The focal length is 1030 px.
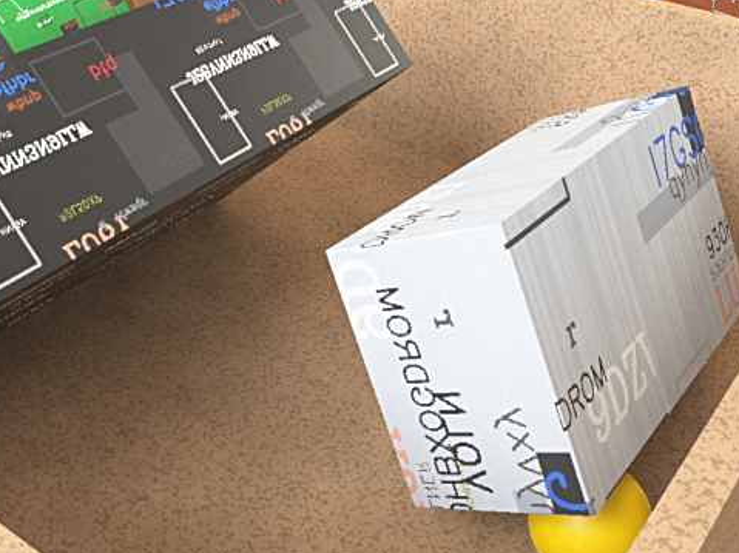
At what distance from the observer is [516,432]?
31.3cm

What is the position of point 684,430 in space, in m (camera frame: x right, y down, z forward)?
(0.123, 0.060, 0.414)

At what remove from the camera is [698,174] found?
40.3 centimetres

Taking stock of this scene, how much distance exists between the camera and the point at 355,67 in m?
0.403

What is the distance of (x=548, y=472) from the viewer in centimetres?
31.1

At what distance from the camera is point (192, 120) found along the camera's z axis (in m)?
0.343

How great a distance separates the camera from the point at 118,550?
0.352 m

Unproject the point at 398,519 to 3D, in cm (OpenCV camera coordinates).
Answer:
(1.0, 8.5, 36.9)

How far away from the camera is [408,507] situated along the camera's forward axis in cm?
37.4

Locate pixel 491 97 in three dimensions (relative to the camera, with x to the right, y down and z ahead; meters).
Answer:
(0.065, -0.095, 0.547)

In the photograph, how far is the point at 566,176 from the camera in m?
0.321

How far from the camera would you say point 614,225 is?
0.342 m
